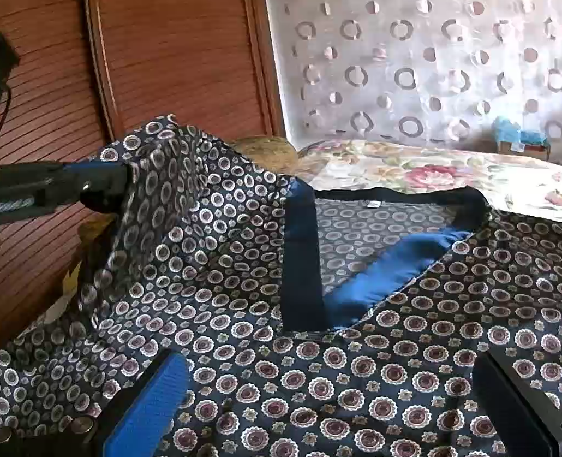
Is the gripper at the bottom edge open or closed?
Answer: The gripper is open, with its two fingers wide apart.
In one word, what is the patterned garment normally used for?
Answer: Wearing
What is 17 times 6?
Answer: 17 times 6 is 102.
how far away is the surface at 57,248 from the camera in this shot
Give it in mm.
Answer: 705 mm
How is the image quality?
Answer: Fairly clear, slightly soft, indoor light
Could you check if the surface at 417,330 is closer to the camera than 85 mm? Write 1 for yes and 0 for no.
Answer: 0
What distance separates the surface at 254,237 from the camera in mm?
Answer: 334 mm
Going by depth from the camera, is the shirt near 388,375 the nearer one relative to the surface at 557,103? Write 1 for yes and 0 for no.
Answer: 1
